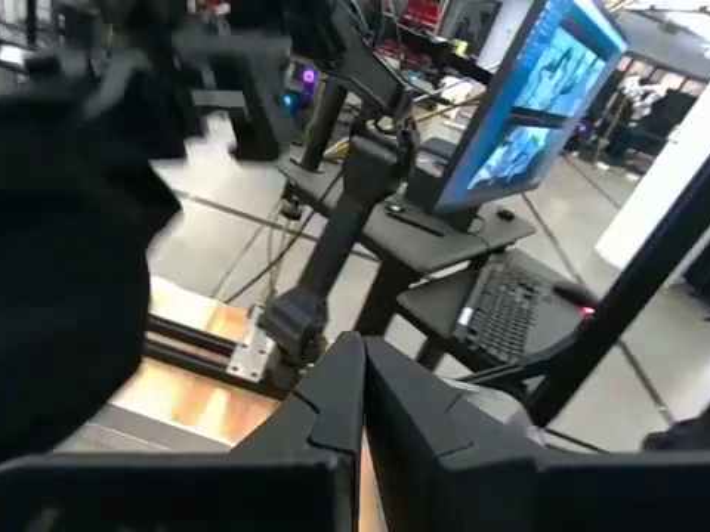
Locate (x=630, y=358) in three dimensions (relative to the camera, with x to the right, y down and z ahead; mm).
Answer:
(1579, 533, 2860)

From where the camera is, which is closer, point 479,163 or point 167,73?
point 167,73

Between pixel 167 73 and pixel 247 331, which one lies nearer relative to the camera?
pixel 167 73

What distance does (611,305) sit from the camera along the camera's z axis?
22.87 inches

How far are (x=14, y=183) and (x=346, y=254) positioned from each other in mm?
464

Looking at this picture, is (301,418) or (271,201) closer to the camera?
(301,418)

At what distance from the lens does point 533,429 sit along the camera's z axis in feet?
2.215

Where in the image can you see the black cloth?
(3, 281)

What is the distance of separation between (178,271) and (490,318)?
172.8 centimetres

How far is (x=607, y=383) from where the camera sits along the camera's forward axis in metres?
2.546

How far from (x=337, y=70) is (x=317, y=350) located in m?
0.416

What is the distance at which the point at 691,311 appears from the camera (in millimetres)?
3794

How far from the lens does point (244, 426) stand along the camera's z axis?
2.145ft

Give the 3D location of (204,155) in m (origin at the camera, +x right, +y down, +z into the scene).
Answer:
(-1.117, -0.817, 3.479)

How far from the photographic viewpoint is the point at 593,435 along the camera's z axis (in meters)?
2.150

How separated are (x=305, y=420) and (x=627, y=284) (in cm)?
58.4

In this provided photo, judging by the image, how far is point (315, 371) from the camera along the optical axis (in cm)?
8.4

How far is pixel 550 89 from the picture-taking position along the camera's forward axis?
0.954 m
